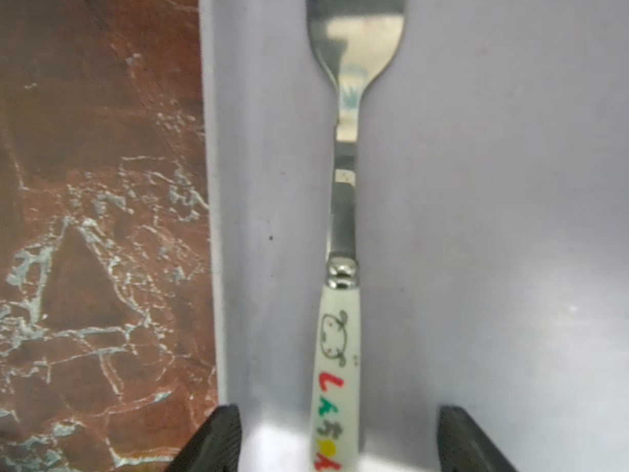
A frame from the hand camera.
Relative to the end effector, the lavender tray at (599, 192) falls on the right.
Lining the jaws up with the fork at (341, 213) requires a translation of 0.0 centimetres right and 5.1 centimetres up.
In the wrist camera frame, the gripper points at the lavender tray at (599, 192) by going up.
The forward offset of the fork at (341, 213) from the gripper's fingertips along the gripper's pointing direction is 1.9 centimetres.
